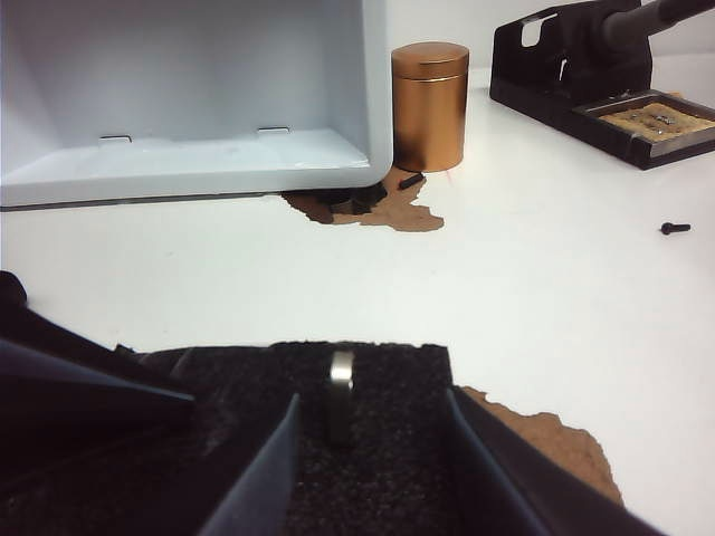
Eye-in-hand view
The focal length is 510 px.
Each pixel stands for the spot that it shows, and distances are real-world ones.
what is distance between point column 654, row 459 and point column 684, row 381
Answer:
3.5 cm
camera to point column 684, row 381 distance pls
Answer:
17.5 cm
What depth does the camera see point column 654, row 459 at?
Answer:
15.4 cm
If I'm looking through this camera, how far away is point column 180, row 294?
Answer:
22.3 cm
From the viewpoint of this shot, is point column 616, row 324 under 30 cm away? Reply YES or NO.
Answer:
YES
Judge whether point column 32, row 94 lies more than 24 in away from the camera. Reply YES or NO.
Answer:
NO
